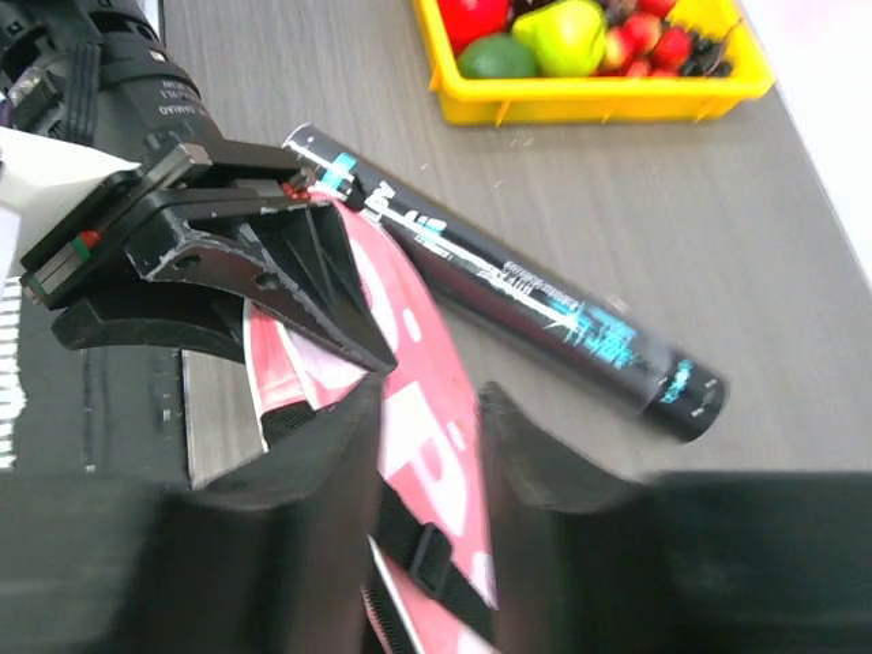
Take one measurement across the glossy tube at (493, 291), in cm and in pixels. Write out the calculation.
Real span ≈ 5.6 cm
Opposite edges: (480, 315), (517, 253)
Span in the image = √((517 − 480)² + (315 − 253)²) = 72 px
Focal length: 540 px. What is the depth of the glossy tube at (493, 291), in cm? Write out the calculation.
Distance from the camera = focal length × real span / span in the image = 540 × 5.6 / 72 = 42.0 cm
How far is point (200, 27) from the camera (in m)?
0.497
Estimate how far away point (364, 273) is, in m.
0.274
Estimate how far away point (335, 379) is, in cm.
21.8
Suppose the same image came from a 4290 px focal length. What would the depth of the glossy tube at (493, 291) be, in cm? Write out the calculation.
Distance from the camera = focal length × real span / span in the image = 4290 × 5.6 / 72 = 333.7 cm
